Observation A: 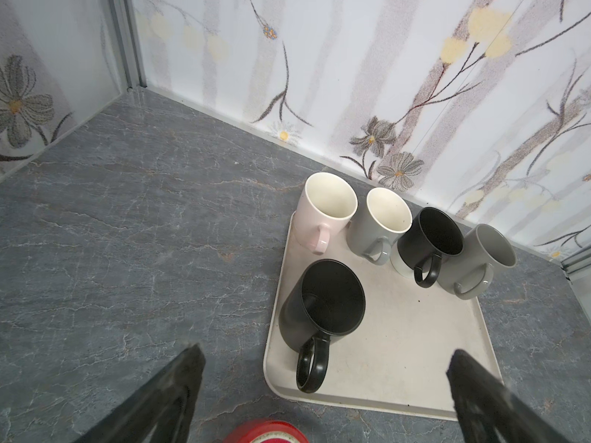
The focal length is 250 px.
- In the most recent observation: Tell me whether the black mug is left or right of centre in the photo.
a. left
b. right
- b.
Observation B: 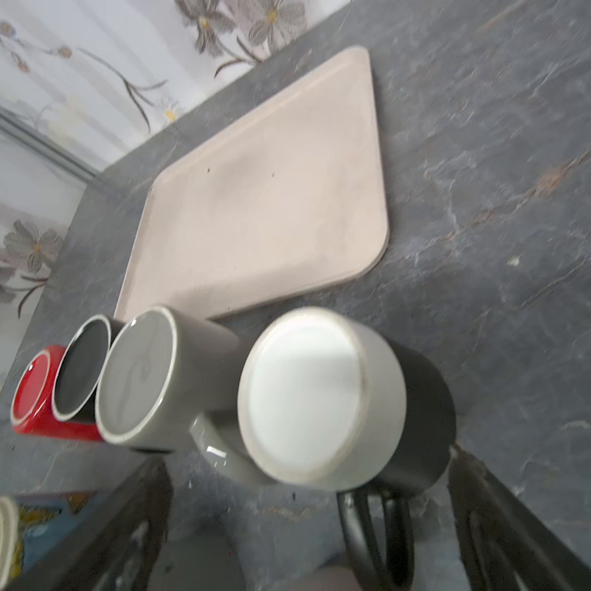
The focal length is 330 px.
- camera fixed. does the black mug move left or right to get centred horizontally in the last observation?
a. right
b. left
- a.
